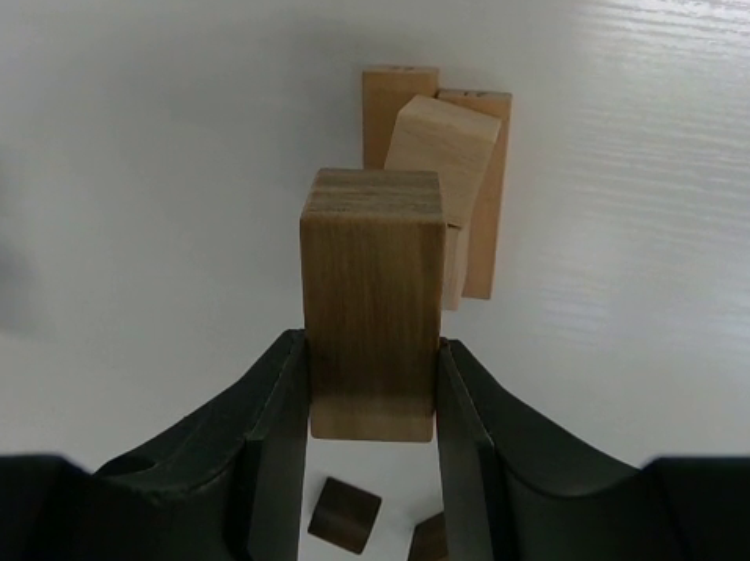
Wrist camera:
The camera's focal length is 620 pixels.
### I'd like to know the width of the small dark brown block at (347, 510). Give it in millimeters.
30

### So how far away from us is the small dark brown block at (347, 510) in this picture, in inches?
11.9

